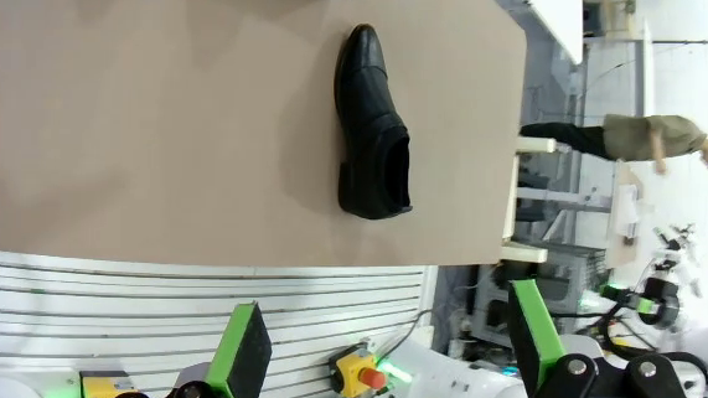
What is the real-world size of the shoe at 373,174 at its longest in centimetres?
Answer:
26.8 centimeters
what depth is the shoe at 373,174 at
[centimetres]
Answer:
58.0 centimeters
